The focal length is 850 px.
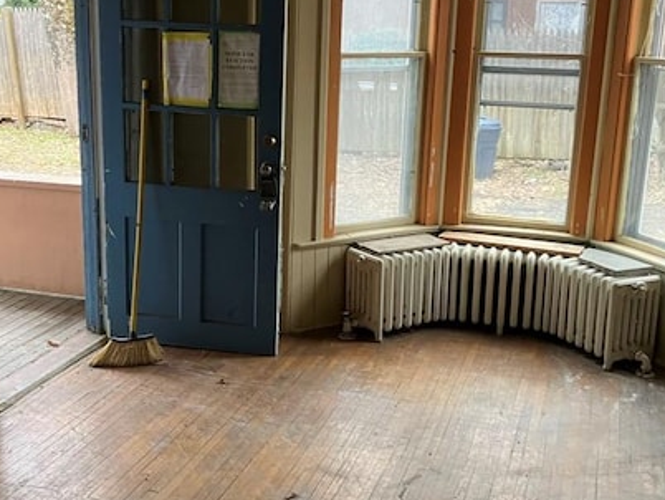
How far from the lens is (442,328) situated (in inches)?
188

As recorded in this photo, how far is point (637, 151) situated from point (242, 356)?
2321mm

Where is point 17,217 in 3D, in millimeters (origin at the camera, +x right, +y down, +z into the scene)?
(-1869, -191, 4949)

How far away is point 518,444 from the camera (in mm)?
3480

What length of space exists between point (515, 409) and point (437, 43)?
2039 mm

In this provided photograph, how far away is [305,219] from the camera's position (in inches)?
176

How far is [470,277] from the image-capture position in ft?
15.4

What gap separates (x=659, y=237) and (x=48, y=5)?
3933 mm

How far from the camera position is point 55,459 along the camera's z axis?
10.5 ft

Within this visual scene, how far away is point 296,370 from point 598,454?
143 cm

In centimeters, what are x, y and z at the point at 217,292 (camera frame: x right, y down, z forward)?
(-57, 21, 421)

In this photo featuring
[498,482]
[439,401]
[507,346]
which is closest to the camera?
[498,482]

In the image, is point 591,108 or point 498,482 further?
point 591,108

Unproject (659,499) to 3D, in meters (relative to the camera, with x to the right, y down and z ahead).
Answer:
(1.18, 0.90, 3.13)

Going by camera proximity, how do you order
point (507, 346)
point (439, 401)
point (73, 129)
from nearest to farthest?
point (439, 401) < point (507, 346) < point (73, 129)

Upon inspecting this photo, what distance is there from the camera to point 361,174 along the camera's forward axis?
4727mm

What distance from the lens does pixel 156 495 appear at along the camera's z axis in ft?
9.81

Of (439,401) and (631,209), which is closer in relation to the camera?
(439,401)

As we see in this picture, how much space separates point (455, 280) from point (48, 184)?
2.37m

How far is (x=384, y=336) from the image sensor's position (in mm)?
4591

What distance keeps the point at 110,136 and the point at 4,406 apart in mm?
1363

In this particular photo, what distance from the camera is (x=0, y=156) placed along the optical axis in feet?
17.8

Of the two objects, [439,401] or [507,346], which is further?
[507,346]
